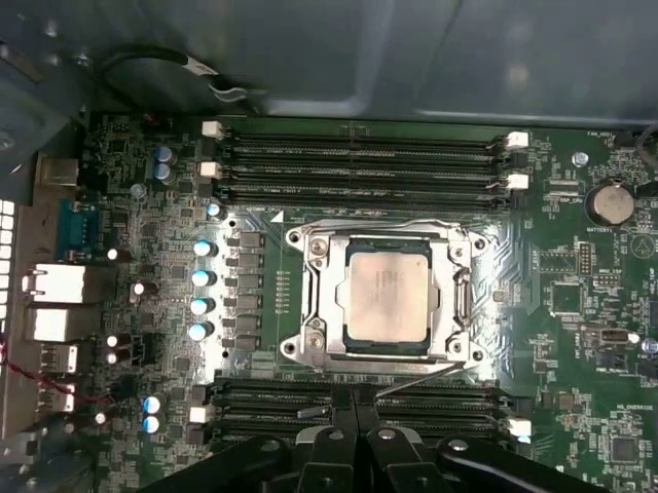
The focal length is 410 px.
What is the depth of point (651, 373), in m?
0.20
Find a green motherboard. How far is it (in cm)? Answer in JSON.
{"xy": [576, 349], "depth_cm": 20.4}
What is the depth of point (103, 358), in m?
0.20
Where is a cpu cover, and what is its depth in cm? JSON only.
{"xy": [450, 292], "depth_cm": 19.9}
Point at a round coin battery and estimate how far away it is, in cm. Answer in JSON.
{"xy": [610, 202], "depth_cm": 20.2}
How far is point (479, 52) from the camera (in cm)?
15.1
